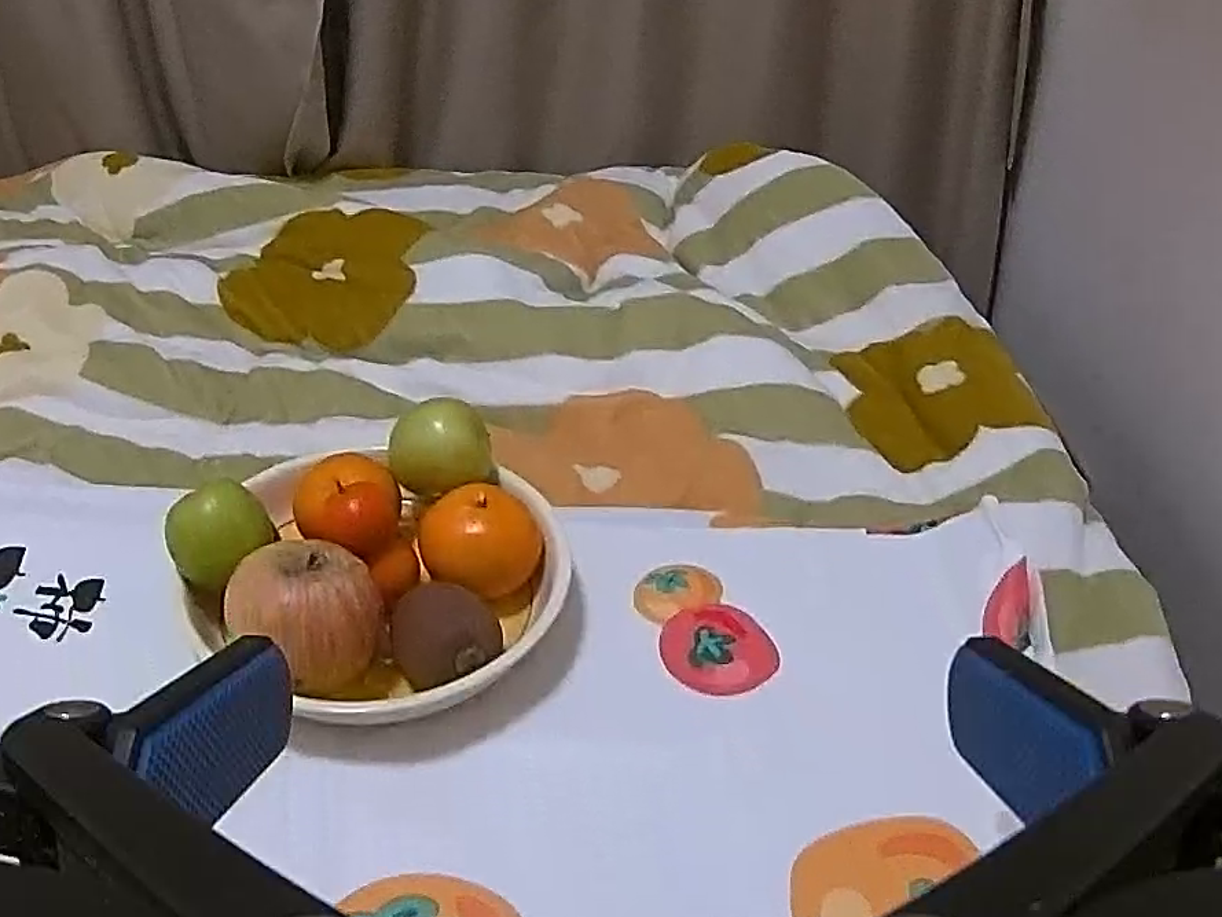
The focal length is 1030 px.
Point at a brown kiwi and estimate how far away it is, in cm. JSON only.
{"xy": [447, 631], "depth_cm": 44.5}
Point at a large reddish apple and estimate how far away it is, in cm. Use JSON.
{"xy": [305, 606], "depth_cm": 42.2}
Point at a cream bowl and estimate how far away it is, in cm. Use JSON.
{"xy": [550, 600], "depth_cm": 47.7}
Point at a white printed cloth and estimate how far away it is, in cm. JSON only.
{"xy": [736, 755], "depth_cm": 44.1}
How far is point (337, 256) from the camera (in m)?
1.18
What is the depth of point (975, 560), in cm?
53.7
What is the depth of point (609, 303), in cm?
109.7
